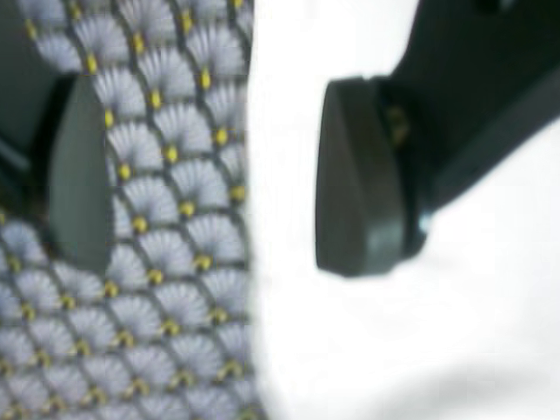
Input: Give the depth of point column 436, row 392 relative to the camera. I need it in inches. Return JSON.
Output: {"answer_in": 9.3}
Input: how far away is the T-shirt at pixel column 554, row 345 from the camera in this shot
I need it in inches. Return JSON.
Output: {"answer_in": 8.9}
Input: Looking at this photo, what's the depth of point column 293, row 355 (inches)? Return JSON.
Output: {"answer_in": 9.5}
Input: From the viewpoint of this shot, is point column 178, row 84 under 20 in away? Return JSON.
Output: {"answer": true}
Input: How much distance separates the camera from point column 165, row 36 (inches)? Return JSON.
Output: {"answer_in": 8.9}
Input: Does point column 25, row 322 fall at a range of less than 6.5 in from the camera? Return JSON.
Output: {"answer": false}
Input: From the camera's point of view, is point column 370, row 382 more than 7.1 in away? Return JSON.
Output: {"answer": true}
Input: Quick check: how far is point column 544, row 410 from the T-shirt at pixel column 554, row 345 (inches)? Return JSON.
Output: {"answer_in": 1.2}
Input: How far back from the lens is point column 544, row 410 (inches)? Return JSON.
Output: {"answer_in": 9.1}
